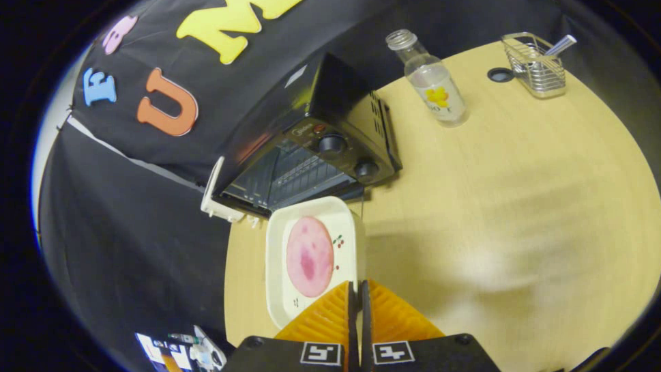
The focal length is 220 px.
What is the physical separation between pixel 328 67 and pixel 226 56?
0.406 meters

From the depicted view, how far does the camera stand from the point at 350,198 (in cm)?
39.3

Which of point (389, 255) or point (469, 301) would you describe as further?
point (389, 255)

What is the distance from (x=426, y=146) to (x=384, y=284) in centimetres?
26.8

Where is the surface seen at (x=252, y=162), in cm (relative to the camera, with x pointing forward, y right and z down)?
(33.1, -12.5, -4.4)

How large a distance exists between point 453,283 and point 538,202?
0.547 feet

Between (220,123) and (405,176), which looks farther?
(220,123)

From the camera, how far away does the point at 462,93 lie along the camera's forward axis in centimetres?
33.6

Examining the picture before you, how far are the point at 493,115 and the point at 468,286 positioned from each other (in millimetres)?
305

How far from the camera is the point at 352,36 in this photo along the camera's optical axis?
45.2cm

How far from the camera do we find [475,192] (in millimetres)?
256

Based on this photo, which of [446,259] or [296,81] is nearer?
[446,259]

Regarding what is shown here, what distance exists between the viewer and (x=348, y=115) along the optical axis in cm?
28.6

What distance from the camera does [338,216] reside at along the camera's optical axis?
189mm

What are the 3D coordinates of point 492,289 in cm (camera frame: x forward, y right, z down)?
(18.2, 19.2, 14.1)

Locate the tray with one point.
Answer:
(278, 267)

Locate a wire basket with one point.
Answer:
(534, 67)

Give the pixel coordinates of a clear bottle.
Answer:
(430, 79)

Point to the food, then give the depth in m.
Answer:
(308,255), 0.201 m

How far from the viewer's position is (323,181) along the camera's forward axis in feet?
1.376

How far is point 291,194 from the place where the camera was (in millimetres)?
468
